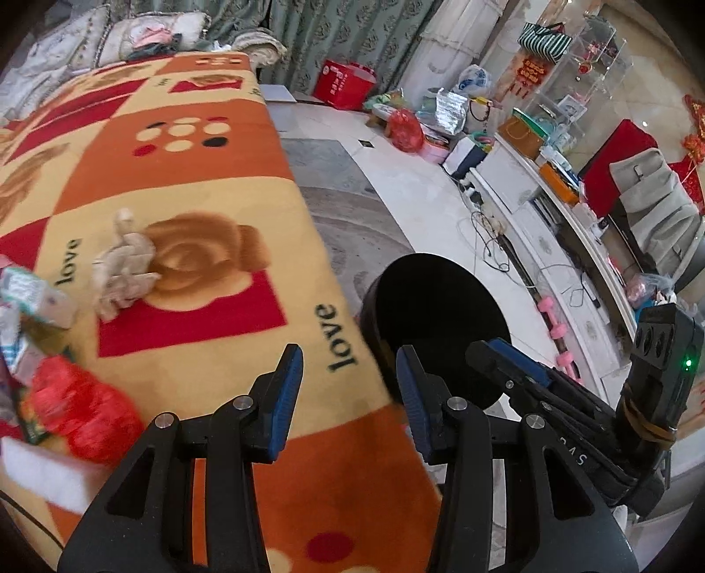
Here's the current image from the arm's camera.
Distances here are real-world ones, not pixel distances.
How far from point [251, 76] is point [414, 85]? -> In the real scene, point [414, 85] and point [251, 76] are separated by 1779 mm, point to point.
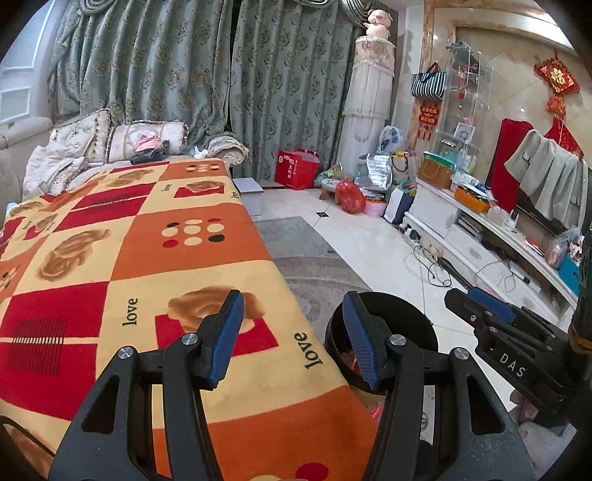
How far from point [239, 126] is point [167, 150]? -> In the real scene, point [167, 150] and point [239, 126] are separated by 780 mm, point to point.
